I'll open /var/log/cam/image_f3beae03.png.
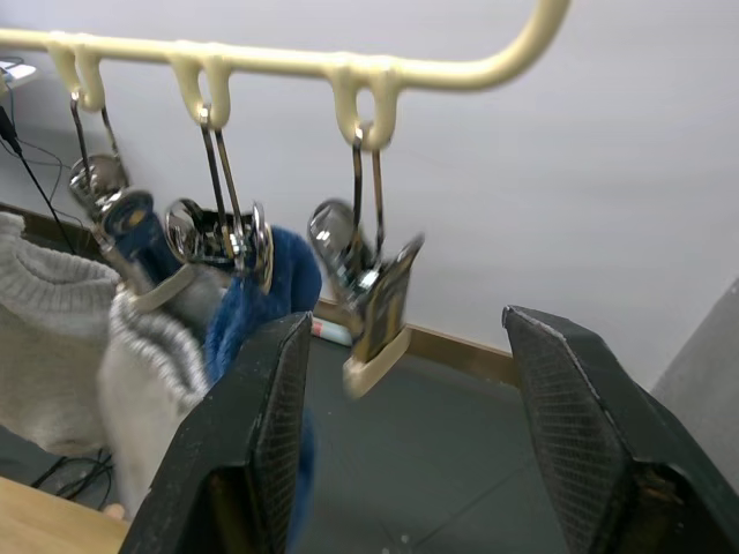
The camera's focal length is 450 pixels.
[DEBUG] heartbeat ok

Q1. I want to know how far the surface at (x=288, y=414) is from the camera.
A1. 3.0 inches

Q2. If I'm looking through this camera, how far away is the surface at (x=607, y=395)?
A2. 2.6 inches

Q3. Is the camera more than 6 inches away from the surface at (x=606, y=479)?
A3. No

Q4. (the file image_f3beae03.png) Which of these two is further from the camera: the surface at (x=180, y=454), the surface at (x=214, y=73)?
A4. The surface at (x=214, y=73)

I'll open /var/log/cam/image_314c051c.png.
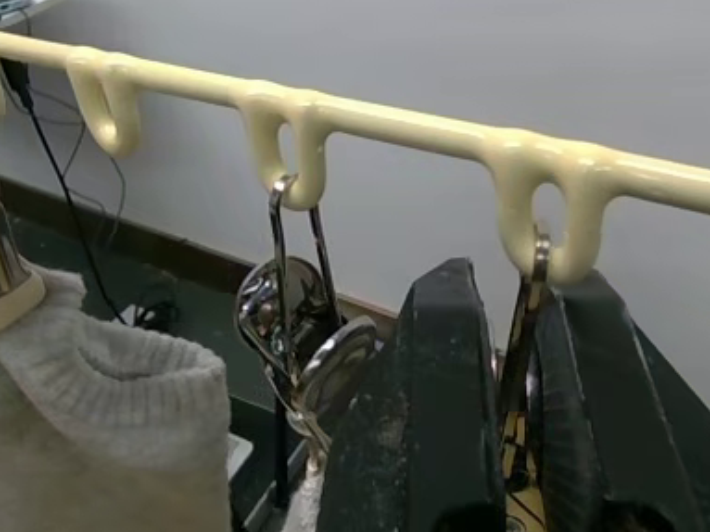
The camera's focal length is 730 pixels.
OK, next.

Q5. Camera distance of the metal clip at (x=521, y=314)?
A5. 3.5 inches

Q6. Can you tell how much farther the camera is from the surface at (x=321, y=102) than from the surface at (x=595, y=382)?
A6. 1.4 inches

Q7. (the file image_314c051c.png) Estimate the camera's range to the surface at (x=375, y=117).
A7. 4.0 inches

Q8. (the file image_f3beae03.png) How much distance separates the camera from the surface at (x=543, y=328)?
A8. 3.3 inches

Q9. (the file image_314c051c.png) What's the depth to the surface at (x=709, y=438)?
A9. 2.6 inches

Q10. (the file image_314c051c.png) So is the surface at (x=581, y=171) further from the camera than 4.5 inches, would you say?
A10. No

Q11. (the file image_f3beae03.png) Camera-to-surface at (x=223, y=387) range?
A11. 2.8 inches

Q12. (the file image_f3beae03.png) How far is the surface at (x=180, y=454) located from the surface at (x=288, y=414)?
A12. 0.8 inches

